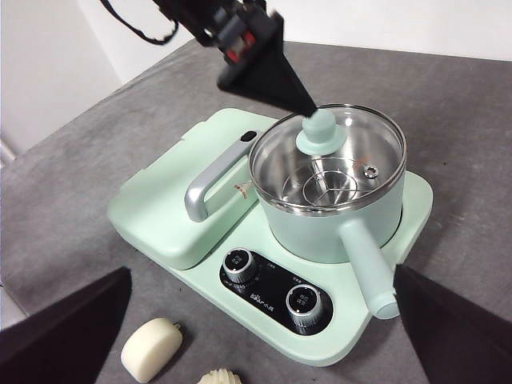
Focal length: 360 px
How close are the fingertips to the steamer seen at <332, 187>, distance-wise?
=> 26.2cm
